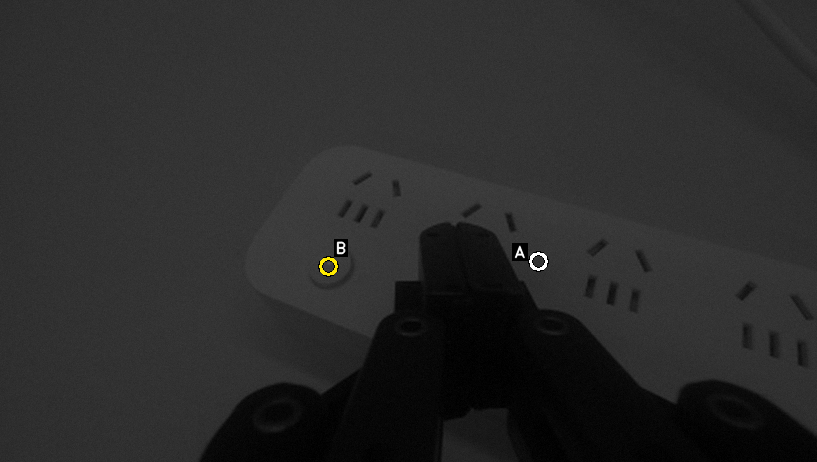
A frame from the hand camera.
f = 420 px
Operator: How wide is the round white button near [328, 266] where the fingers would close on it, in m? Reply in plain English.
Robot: The round white button near [328, 266] is approximately 0.014 metres in width.
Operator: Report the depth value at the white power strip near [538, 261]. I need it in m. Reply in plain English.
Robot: The white power strip near [538, 261] lies at roughly 0.134 metres from the camera.
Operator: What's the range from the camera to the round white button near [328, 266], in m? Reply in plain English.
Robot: From where the picture was taken, the round white button near [328, 266] is about 0.135 metres away.
